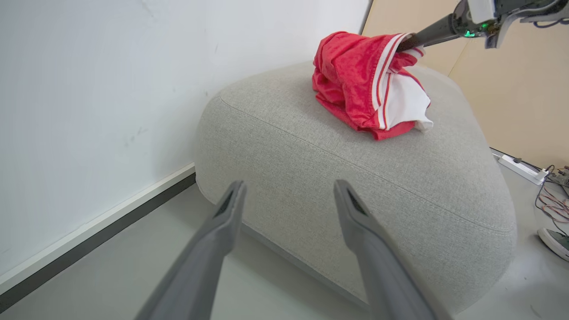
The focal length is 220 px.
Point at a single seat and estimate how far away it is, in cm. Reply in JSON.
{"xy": [355, 178], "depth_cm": 30.3}
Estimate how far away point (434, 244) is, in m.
0.276
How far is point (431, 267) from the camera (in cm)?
28.3
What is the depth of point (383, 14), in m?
1.256
